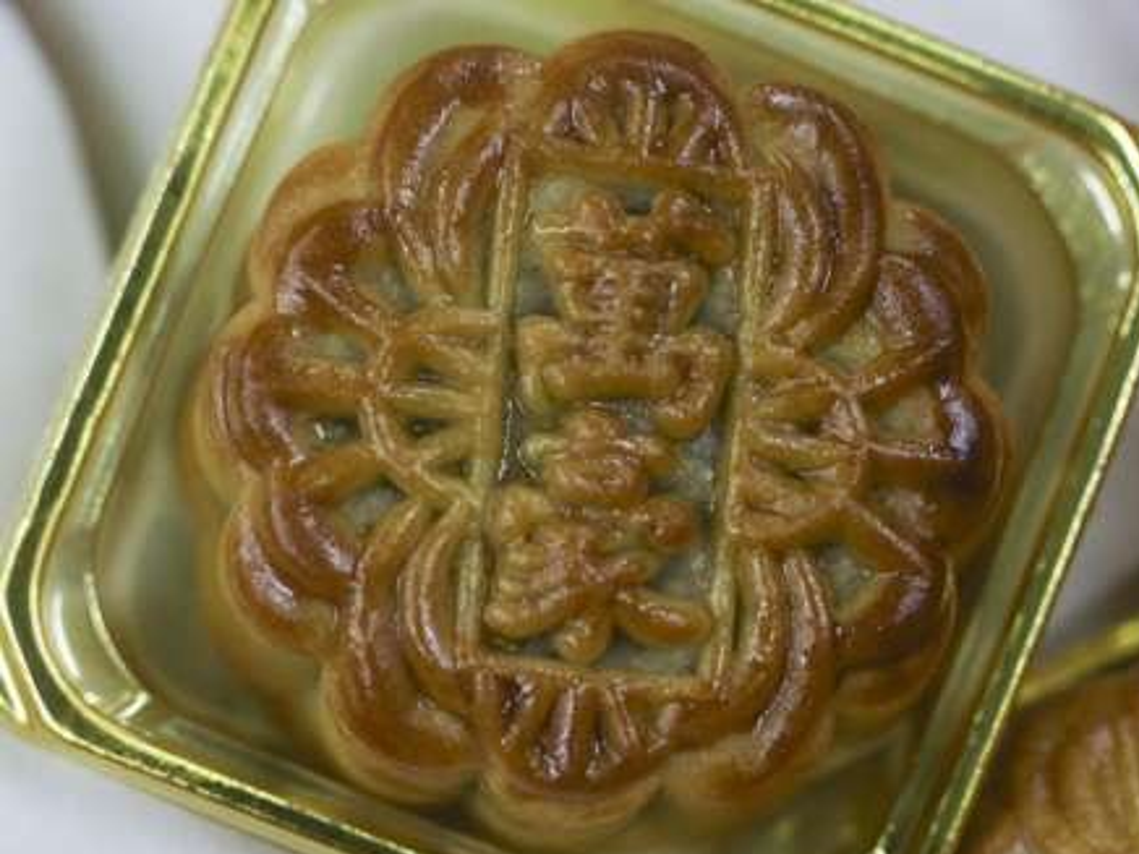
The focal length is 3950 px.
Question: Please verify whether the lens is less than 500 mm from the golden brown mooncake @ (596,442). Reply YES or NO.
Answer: YES.

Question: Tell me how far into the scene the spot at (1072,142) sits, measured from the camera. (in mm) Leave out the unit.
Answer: 376

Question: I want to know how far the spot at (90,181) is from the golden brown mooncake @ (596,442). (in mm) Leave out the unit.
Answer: 74

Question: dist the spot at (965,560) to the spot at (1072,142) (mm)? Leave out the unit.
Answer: 41

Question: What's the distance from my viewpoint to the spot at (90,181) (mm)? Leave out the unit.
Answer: 399

